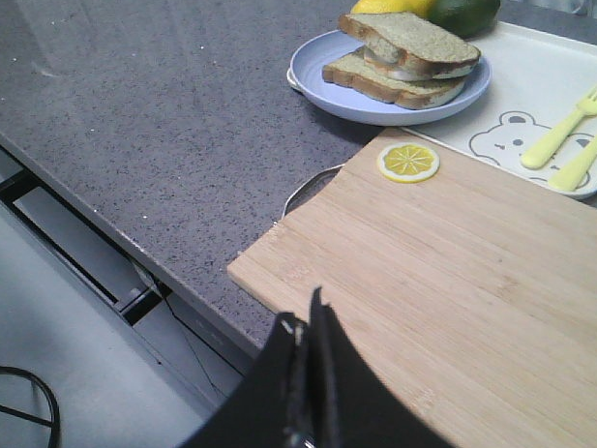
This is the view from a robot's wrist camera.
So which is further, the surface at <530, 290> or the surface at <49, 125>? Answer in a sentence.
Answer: I think the surface at <49, 125>.
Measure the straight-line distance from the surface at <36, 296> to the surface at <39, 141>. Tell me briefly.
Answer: Close to 1113 millimeters.
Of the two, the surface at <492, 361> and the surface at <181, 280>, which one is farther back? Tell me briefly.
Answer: The surface at <181, 280>, by depth.
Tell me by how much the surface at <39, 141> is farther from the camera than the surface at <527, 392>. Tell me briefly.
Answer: About 271 millimeters.
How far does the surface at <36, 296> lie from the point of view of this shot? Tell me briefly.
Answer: 1510 millimeters or so.
